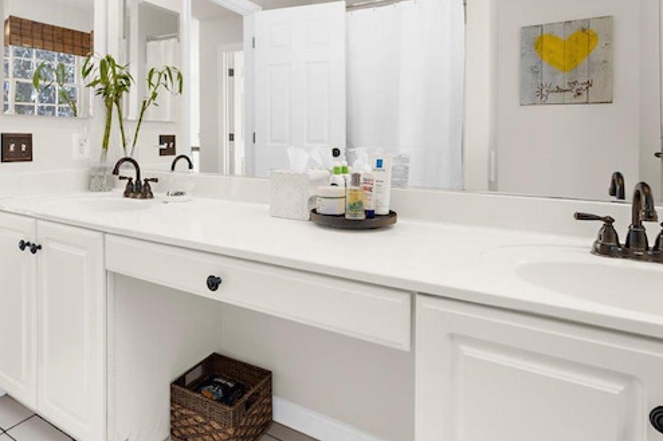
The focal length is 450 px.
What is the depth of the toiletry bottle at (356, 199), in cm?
127.5
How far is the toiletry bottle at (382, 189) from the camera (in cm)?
132.5
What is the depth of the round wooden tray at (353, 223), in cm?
126.4
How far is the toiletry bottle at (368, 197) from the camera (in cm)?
130.3
